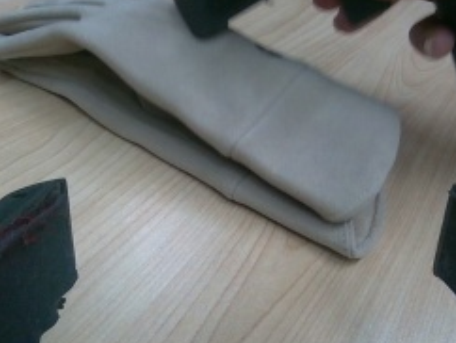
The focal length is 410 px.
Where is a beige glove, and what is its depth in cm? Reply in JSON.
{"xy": [281, 119], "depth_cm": 18.2}
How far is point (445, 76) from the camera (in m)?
0.290
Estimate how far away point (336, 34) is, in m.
0.329
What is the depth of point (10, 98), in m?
0.229
